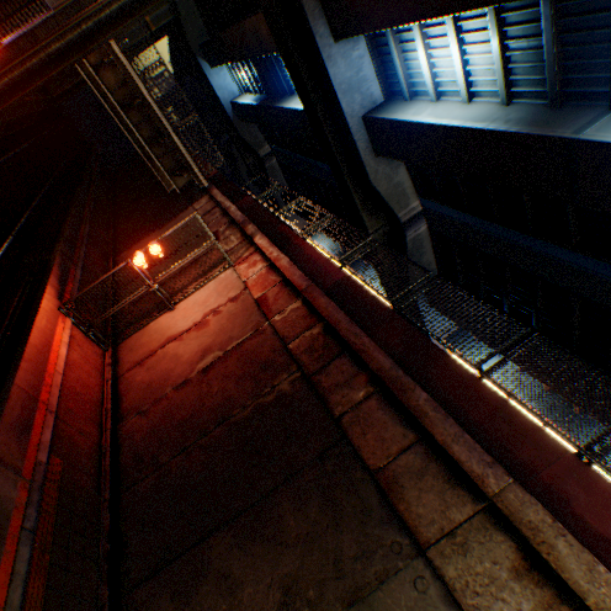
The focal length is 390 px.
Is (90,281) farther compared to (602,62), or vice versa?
(90,281)

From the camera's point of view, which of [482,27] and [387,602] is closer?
[387,602]

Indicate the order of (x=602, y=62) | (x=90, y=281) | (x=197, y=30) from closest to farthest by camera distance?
(x=602, y=62), (x=90, y=281), (x=197, y=30)

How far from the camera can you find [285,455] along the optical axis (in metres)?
6.94

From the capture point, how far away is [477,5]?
10506mm

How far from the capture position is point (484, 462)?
5.34 meters

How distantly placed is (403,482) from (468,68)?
1414 cm

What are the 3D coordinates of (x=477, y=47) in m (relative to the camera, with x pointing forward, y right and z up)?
(13.18, 5.49, 8.32)

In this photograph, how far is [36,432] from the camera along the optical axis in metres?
7.23

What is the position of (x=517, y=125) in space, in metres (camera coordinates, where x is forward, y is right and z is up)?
(12.23, 6.28, 5.37)

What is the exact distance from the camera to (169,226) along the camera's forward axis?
18910 mm

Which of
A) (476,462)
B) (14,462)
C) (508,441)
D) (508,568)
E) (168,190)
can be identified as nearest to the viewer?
(508,568)

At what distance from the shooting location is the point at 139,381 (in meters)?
10.5

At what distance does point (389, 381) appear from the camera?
22.5ft

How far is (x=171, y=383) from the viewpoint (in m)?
9.83

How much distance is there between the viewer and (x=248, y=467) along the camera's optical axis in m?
7.09

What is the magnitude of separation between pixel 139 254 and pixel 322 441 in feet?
25.6

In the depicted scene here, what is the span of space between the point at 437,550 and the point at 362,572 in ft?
3.32

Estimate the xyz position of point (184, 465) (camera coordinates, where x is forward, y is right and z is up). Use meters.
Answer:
(7.74, -2.45, -3.20)

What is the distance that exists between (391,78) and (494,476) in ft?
59.1

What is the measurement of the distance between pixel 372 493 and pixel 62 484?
5.65 meters

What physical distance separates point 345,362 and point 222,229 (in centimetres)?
958
